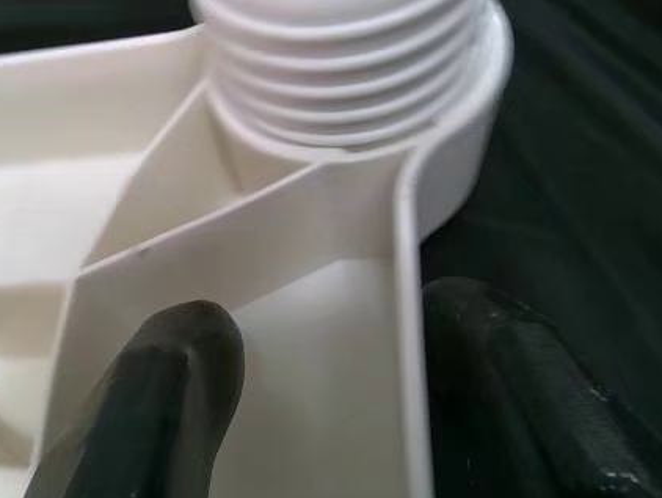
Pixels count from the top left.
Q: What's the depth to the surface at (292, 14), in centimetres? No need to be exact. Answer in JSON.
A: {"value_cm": 9}
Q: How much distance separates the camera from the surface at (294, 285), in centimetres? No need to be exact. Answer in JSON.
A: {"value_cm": 13}
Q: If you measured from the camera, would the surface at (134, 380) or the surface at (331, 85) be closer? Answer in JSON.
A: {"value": "surface at (134, 380)"}
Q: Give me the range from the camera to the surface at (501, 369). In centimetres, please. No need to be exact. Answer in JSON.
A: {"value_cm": 7}
